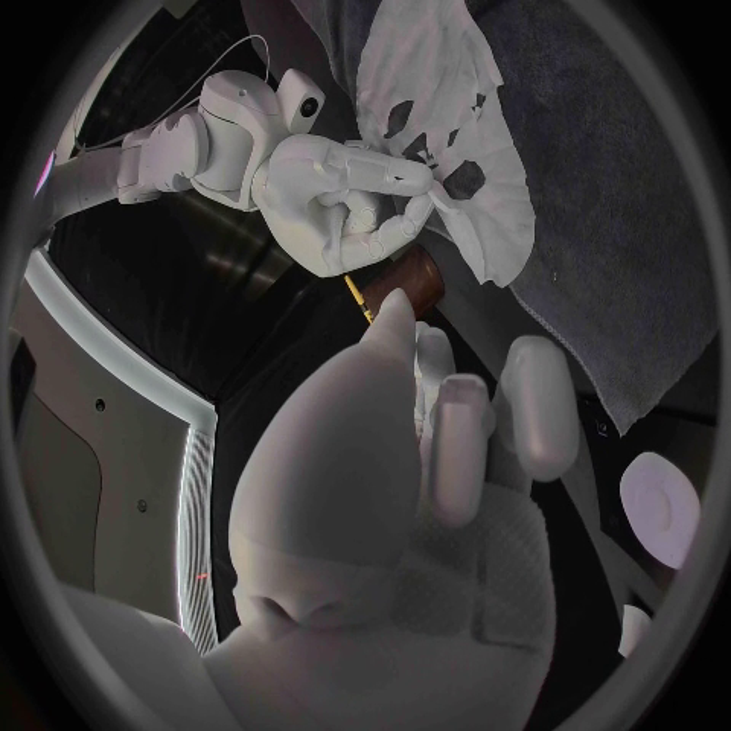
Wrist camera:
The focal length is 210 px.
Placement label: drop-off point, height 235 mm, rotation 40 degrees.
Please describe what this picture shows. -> A pale robotic hand on a jointed arm holds a white, sheet-like item with holes in it, while another robotic hand appears in the foreground above dark surfaces and a grey cloth.
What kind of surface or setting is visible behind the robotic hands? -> The setting is a dark area with black surfaces and a dark grey cloth.
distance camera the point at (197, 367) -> approximately 116.5 cm
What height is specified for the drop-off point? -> The height specified for the drop-off point is 235 mm.
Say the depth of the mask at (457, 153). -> approximately 10.6 cm
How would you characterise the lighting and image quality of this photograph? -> Dim, with muted colours and dark rounded edges.
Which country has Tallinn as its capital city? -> Tallinn is the capital city of Estonia.
